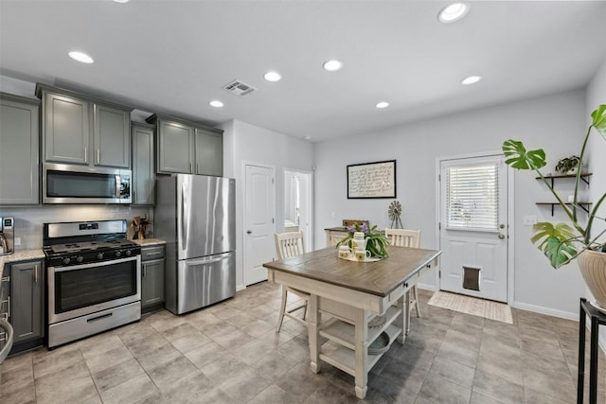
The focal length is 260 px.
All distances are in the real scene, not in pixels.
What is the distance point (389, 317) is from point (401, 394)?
0.54 meters

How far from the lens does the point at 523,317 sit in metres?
3.07

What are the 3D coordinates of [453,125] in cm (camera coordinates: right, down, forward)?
(221, -113, 380)

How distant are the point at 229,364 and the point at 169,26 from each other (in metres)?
2.74

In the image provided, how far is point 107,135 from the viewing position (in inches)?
119

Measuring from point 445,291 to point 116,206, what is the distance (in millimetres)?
4779

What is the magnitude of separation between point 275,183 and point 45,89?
3.04 m

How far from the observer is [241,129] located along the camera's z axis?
4.13 metres

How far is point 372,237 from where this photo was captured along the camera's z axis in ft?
8.08

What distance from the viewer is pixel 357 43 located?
211 centimetres

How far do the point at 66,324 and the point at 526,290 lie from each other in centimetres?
519

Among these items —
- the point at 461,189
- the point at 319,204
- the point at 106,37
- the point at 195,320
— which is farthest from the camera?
the point at 319,204

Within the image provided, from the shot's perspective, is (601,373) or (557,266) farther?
(601,373)

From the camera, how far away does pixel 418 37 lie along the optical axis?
2.03 metres

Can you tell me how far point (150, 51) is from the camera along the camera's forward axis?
2211 millimetres

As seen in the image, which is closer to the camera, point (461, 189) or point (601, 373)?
point (601, 373)

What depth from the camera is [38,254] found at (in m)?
2.48

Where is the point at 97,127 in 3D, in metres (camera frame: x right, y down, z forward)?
(-2.34, -0.85, 2.94)

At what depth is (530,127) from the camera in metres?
3.24

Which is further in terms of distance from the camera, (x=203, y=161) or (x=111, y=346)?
(x=203, y=161)

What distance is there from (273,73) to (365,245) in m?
1.91

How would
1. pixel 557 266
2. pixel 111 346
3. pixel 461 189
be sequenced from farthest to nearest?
pixel 461 189 > pixel 111 346 > pixel 557 266

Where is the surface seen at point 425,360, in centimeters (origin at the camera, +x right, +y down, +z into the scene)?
(107, 138, 225)
